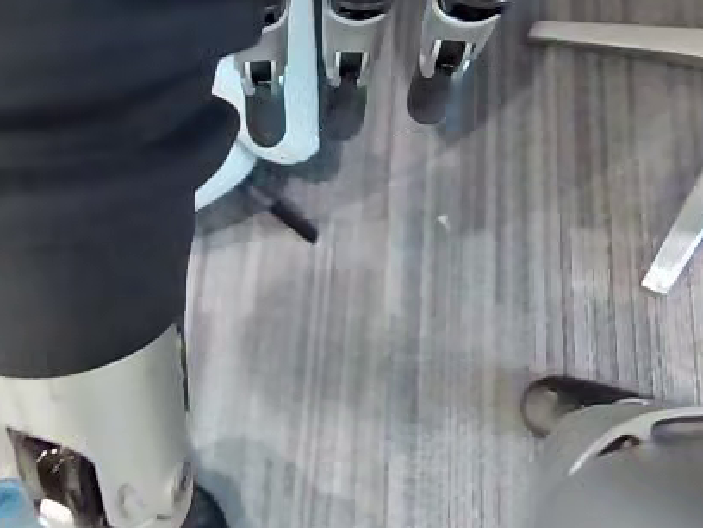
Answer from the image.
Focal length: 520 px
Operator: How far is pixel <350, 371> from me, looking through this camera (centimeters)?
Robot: 62.1
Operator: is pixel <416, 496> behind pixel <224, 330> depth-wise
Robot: no
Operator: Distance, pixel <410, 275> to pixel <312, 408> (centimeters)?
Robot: 19.5
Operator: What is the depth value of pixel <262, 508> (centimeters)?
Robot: 61.1
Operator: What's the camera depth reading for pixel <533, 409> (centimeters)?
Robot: 56.5
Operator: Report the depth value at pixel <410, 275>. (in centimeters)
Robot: 62.8
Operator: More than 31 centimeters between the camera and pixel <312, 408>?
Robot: yes
